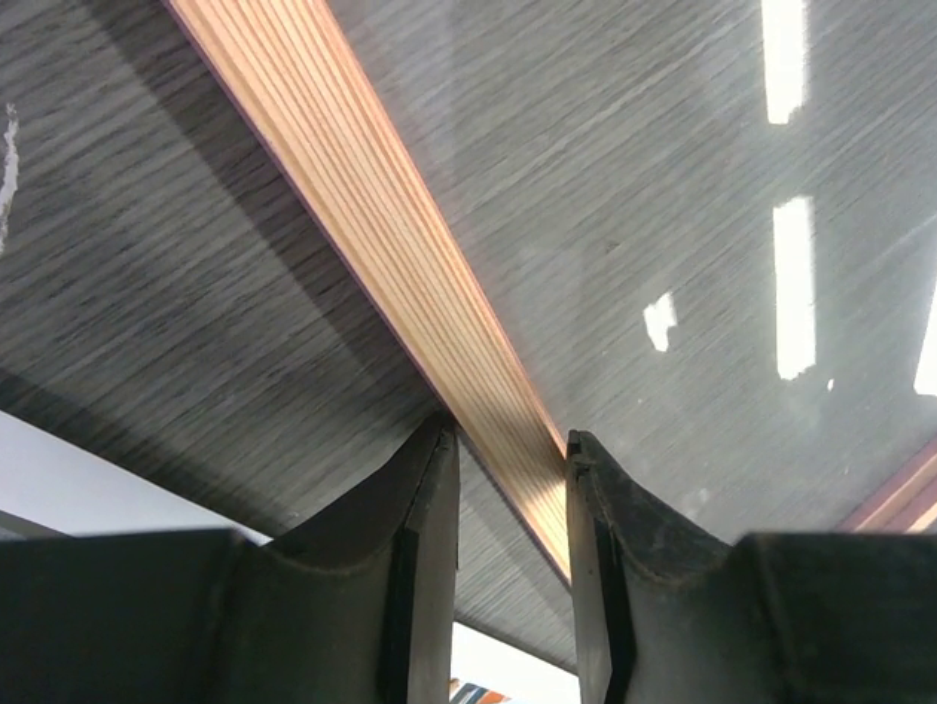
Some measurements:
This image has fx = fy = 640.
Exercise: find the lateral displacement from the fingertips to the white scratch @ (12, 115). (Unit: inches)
About 2.7 in to the left.
